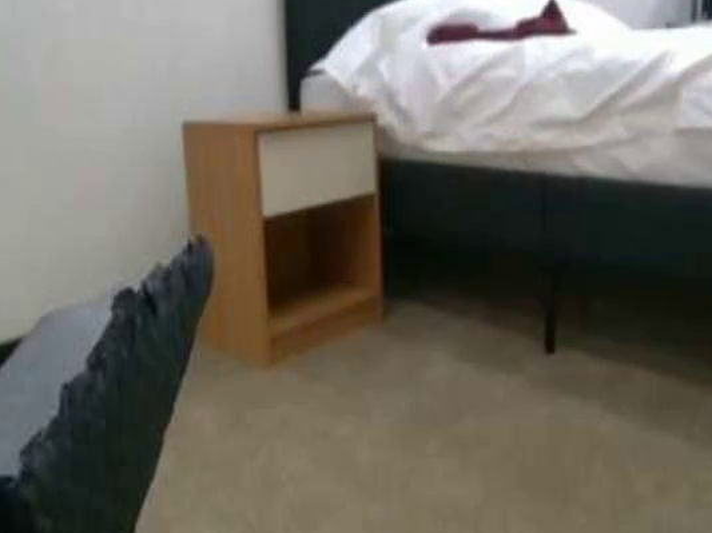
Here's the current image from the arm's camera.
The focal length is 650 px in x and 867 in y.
> Compare the spot at (3, 341) with the spot at (651, 246): which one is closer to the camera?
The spot at (651, 246).
> I'm trying to figure out if the spot at (322, 386) or the spot at (685, 508) is closer to the camera. Which?
The spot at (685, 508) is nearer.
> Tell me if the spot at (11, 87) is beyond 2 ft from the camera. (yes/no)
Yes.
> Say how far the spot at (82, 253) is from the spot at (322, 386). (in feet)
Straight line: 2.5 ft.
> Find the distance between the spot at (11, 87) and the spot at (651, 246). (in feet)
Just about 5.0 ft.
> Need depth of the spot at (147, 28) from the camera. (in feet)
The camera is 6.2 ft from the spot at (147, 28).
> Tell me how far into the scene the spot at (82, 253) sits, measured from the camera. (in feet)
Somewhere near 5.9 ft.
